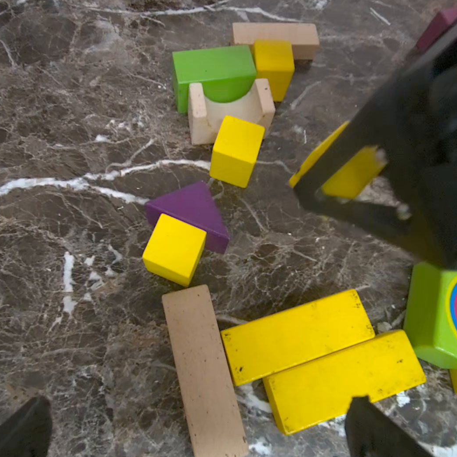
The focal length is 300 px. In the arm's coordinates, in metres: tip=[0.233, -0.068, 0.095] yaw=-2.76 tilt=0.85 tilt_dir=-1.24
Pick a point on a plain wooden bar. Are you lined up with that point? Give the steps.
Plain wooden bar: pixel (203, 376)
Spot straight below the gripper: (188, 395)
Offset right in the picture ~ 0.008 m
Offset up in the picture ~ 0.010 m
Picture right, in the arm's axes = (cos(yaw), sin(yaw)) = (cos(-2.76), sin(-2.76)) = (-0.928, -0.372)
Picture up, in the arm's axes = (-sin(yaw), cos(yaw)) = (0.372, -0.928)
Move = offset right * picture right + offset up * picture up = 0.008 * (-0.928, -0.372) + 0.010 * (0.372, -0.928) = (-0.004, -0.012) m
Target = tip + move = (0.233, -0.068) + (-0.004, -0.012) = (0.229, -0.080) m
Length of the move = sqrt((-0.004)**2 + (-0.012)**2) = 0.013 m
Lined up (within 0.02 m)? 0.013 < 0.02, so yes
